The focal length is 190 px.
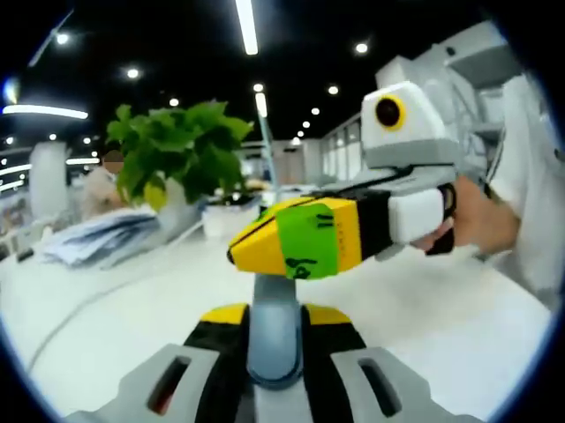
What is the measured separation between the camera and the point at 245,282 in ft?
0.58

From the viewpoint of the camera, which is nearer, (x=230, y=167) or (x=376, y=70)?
(x=230, y=167)

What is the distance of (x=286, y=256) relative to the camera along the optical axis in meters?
0.06

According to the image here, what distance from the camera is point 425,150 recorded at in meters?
0.09

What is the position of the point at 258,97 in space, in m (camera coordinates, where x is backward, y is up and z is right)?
(-3.612, 2.727, -0.557)

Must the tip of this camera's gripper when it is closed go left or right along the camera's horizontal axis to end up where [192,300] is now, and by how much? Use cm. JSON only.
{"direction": "left", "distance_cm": 7.7}

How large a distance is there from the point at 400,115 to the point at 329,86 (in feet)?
13.21

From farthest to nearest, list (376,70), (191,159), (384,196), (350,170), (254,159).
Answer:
(254,159) → (350,170) → (376,70) → (191,159) → (384,196)

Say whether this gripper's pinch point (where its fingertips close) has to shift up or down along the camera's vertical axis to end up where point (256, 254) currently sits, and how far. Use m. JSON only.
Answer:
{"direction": "up", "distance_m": 0.039}

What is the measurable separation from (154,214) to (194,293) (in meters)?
0.34

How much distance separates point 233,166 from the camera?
305 mm

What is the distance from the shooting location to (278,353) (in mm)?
63

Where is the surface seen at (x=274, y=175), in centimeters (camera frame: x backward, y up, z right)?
(-43.4, 9.9, -1.8)

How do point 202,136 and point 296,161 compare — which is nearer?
point 202,136

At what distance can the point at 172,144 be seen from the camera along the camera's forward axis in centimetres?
22.1

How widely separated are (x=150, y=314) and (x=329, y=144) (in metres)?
6.26

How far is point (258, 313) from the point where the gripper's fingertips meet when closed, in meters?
0.05

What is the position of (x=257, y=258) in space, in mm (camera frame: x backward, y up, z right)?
(-61, -13, -8)

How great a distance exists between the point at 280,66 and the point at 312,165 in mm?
3651

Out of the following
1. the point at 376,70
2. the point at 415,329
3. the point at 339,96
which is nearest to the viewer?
the point at 415,329

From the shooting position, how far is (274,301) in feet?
0.26

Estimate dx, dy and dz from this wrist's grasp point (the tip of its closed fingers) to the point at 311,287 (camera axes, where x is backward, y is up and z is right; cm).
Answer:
(-4.0, -1.4, 2.9)

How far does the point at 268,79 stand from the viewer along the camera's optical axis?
9.760 feet

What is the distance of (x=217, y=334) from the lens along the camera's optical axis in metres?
0.07

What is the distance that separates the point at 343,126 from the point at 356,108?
824 millimetres

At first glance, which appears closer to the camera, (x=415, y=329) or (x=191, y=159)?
(x=415, y=329)

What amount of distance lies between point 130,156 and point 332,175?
230.17 inches
